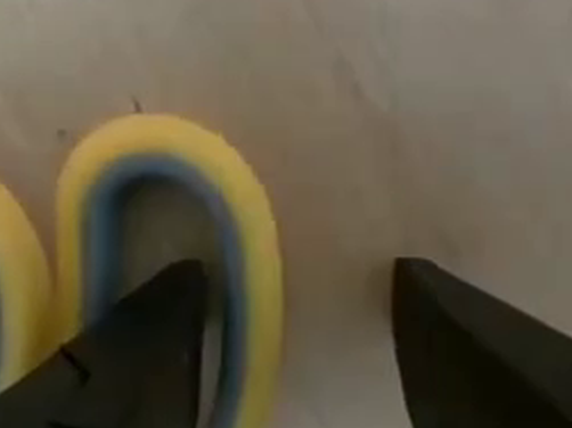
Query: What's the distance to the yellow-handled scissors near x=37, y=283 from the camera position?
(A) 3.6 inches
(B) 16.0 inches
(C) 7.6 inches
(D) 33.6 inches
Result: A
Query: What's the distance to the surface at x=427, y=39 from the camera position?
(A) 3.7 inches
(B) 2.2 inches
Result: A
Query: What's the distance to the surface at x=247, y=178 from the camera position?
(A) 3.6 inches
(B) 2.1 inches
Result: A
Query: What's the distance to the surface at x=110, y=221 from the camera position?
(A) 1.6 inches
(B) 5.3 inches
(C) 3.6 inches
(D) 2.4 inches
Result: C
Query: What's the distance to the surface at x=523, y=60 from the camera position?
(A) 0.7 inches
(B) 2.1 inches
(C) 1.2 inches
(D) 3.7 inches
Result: D
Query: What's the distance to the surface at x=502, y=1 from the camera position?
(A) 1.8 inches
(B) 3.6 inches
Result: B
